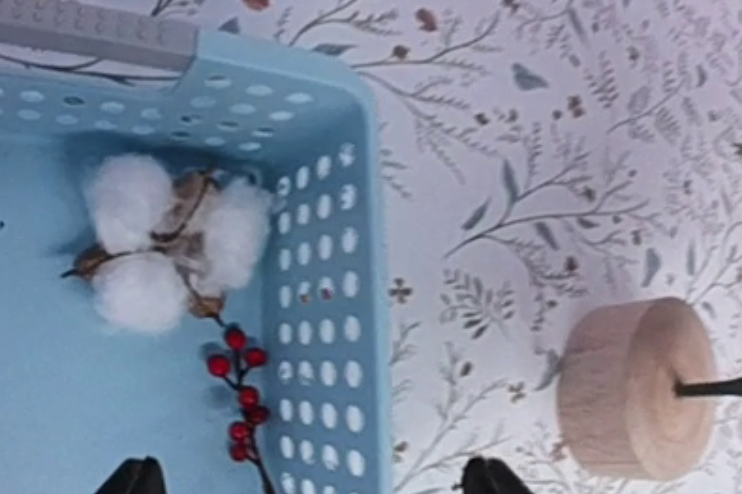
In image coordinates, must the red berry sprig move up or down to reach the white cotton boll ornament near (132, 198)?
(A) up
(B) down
A

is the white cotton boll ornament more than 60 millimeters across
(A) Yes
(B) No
B

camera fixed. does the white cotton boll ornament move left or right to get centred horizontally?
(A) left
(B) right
B

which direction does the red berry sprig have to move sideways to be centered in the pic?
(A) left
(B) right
B

